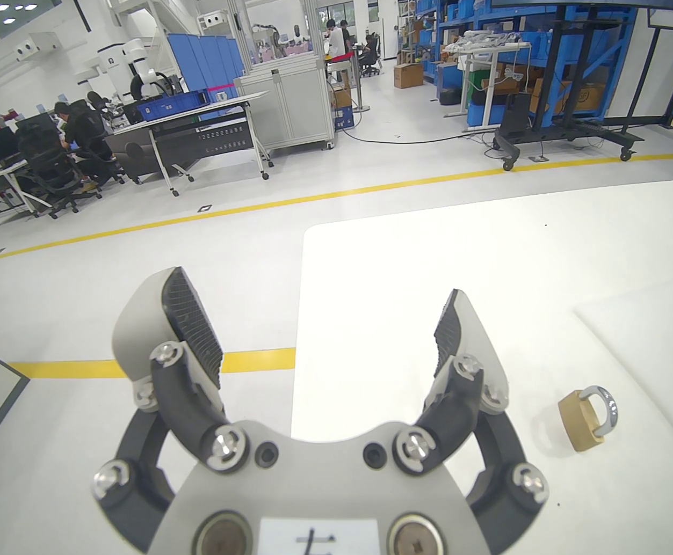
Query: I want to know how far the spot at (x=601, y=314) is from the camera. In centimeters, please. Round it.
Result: Around 30 centimeters.
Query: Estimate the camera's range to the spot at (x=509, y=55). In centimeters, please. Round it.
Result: About 227 centimeters.
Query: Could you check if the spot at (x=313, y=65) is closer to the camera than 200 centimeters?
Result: no
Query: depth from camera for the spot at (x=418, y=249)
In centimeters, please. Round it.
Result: About 42 centimeters from the camera.
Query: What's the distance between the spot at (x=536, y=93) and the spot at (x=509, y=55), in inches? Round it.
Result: Roughly 23 inches.
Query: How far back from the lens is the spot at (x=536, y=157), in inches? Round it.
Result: Somewhere near 79 inches.
